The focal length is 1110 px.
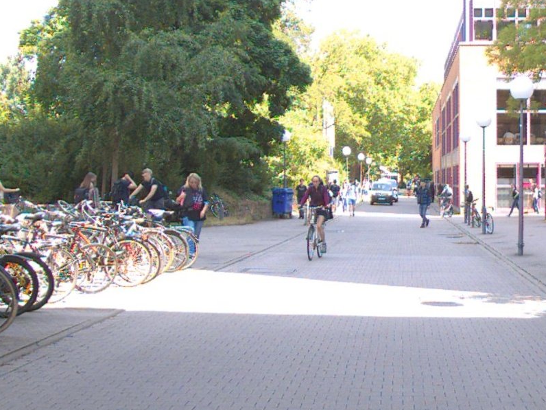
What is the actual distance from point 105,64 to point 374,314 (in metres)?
23.4

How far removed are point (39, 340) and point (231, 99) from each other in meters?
32.1

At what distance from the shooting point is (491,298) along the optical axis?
1582cm

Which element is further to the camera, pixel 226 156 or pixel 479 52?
pixel 479 52

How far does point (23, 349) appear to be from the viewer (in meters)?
10.7

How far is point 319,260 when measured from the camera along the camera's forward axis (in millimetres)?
23732

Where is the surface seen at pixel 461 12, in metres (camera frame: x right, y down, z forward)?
(10.70, -10.42, 62.14)

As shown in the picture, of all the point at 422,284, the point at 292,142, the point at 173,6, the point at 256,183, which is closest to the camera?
the point at 422,284

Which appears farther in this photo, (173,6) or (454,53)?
(454,53)

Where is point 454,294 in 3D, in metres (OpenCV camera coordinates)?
(2.71, 1.28, 16.48)

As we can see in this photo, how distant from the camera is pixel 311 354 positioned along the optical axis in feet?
34.6

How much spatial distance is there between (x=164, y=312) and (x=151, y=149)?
20.9m

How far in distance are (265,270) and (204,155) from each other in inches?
920

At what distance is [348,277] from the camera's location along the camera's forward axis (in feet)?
63.7

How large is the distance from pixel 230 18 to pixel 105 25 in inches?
529

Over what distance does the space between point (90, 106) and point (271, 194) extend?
20.0m

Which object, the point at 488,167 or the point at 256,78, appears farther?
the point at 488,167

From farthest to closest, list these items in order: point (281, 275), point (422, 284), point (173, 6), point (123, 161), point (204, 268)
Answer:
point (123, 161)
point (173, 6)
point (204, 268)
point (281, 275)
point (422, 284)

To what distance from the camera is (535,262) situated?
22.7m

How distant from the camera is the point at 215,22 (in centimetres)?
4659

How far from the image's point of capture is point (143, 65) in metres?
34.0

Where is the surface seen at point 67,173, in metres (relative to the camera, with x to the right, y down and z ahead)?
(-6.65, -1.00, 37.62)

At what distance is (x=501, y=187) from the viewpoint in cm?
6144
